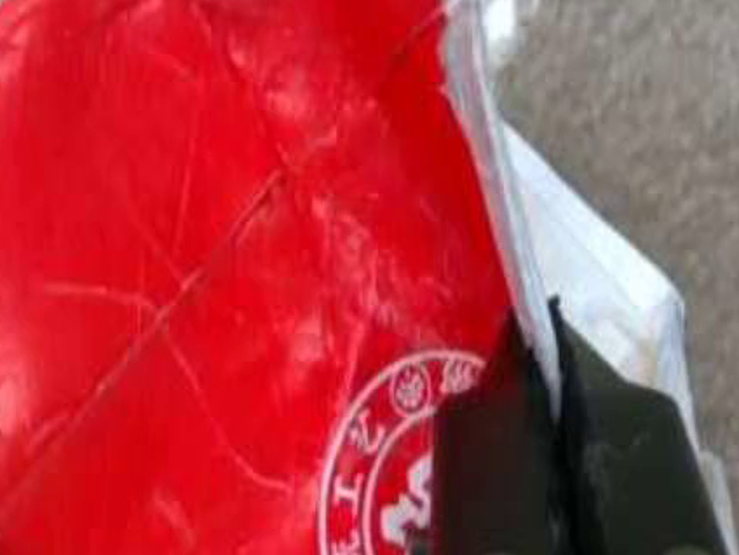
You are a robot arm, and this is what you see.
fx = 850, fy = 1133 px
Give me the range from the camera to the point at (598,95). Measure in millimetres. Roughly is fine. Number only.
180

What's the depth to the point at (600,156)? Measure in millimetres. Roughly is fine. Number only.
177

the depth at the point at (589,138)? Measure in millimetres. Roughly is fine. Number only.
178

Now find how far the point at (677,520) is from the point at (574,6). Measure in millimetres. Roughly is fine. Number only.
109

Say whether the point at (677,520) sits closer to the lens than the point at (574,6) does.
yep

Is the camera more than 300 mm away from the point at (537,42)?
nope

